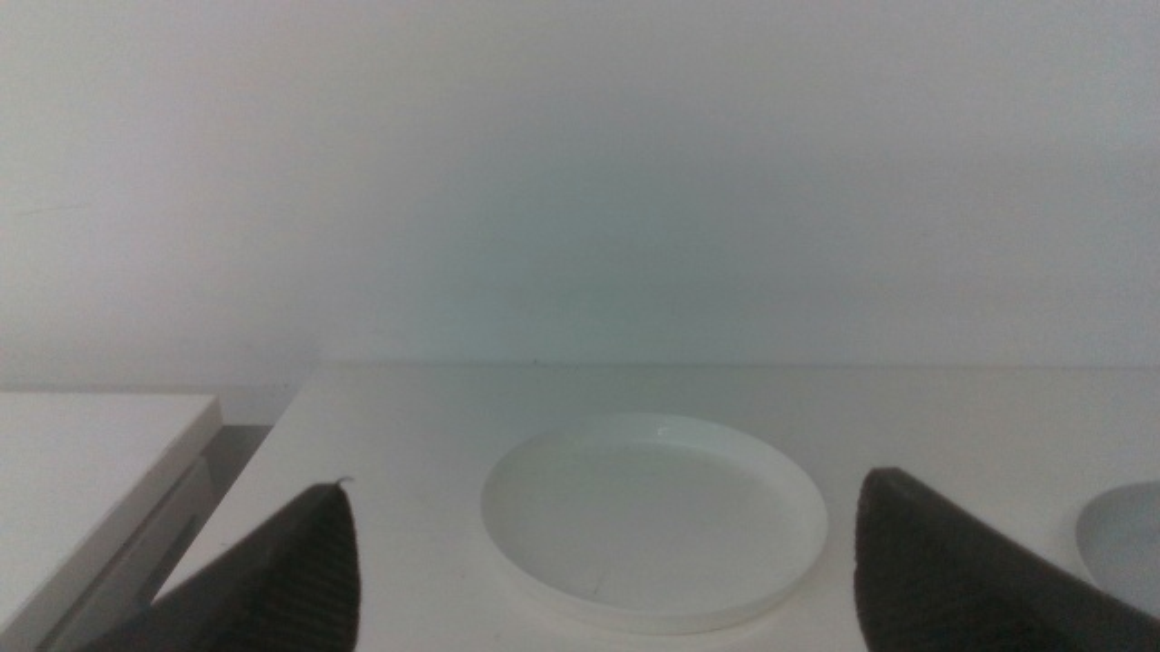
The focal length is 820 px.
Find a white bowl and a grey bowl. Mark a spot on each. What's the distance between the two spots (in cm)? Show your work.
White bowl: at (653, 518), depth ≈ 46.2 cm
Grey bowl: at (1124, 542), depth ≈ 44.2 cm
Offset across the image ≈ 25.1 cm
Depth offset = 46.2 − 44.2 = 2.0 cm
Total distance = √(offset across the image² + depth offset²) = √(25.1² + 2.0²) = 25.2 cm
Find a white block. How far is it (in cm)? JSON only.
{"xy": [93, 473], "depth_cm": 50.6}
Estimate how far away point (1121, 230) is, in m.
0.623
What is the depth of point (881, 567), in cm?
11.0
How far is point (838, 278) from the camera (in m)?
0.633
